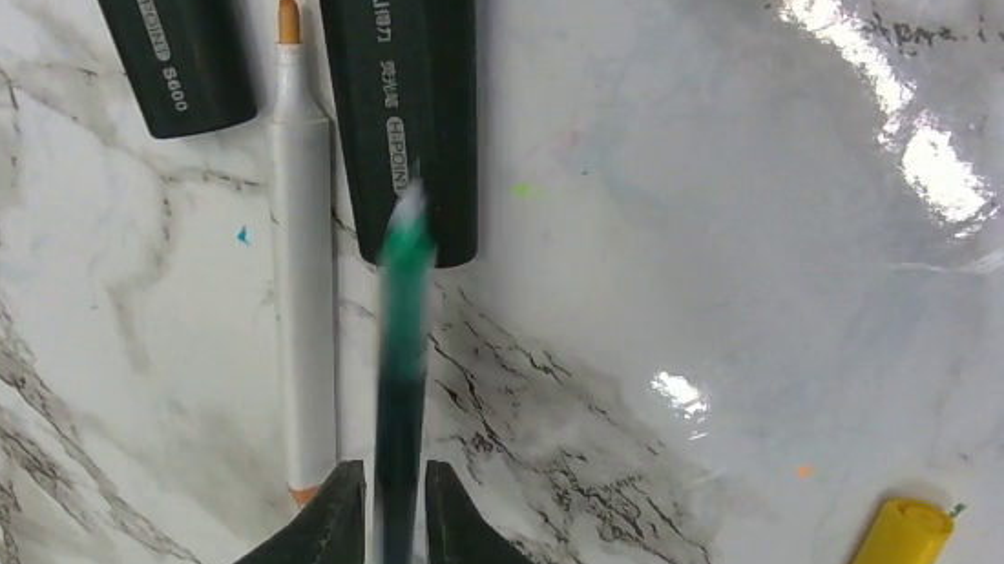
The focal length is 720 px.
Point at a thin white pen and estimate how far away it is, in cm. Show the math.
Pixel: (300, 128)
Edges: (274, 252), (332, 250)
Span in pixels = √((332 − 274)² + (252 − 250)²) = 58 px
Real span ≈ 1.2 cm
Depth = focal length × real span / span in pixels = 720 × 1.2 / 58 = 14.9 cm
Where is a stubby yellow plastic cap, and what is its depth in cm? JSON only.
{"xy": [908, 533], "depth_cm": 14.0}
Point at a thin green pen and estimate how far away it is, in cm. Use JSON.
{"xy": [406, 261], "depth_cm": 13.5}
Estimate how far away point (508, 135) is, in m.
0.133
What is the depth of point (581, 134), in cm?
12.9
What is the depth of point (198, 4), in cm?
12.6
